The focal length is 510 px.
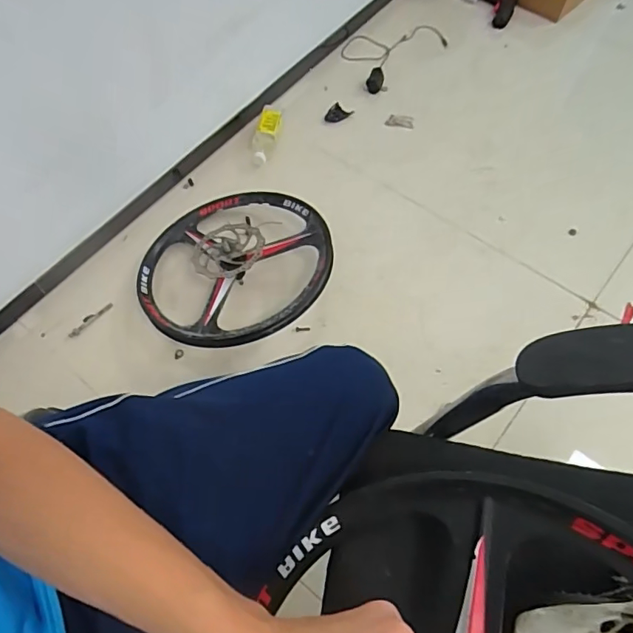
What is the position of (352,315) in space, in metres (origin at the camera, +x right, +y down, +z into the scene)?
(0.072, 0.002, 1.085)

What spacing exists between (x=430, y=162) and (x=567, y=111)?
1.554 ft

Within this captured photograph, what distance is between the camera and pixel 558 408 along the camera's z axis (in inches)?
42.85

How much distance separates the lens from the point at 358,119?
4.574ft

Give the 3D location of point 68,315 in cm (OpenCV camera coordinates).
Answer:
(-54.1, -0.2, 107.5)

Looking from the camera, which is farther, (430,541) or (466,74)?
(466,74)

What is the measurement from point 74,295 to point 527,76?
1336 millimetres

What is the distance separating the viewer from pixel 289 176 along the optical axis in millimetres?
1272

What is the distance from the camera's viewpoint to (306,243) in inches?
42.35

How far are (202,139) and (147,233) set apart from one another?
0.900 ft

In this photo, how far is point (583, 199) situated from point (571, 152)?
0.630 ft

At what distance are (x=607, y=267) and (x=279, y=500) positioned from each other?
1071mm

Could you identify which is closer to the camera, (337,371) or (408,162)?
(337,371)

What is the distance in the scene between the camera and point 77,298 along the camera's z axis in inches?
43.03

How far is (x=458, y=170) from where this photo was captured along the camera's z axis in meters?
1.290

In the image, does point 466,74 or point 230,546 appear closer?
point 230,546

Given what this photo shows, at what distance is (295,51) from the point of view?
4.742 ft

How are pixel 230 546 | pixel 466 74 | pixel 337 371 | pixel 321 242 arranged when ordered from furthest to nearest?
pixel 466 74 → pixel 321 242 → pixel 337 371 → pixel 230 546

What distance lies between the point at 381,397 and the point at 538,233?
0.883m

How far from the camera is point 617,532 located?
0.348m

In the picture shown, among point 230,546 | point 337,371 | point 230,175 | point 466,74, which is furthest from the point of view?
point 466,74

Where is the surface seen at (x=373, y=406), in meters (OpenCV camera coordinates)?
(0.053, 0.088, 0.493)

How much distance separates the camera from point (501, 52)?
1.535 meters
